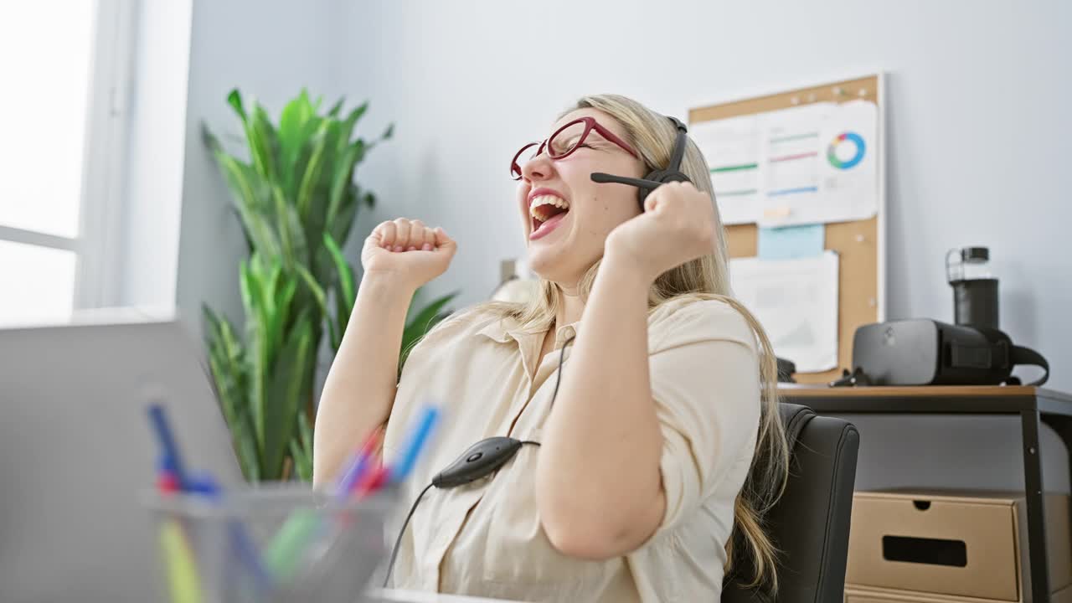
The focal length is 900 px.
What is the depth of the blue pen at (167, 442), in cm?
38.8
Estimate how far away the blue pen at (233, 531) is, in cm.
37.5
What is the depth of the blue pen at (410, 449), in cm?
40.8
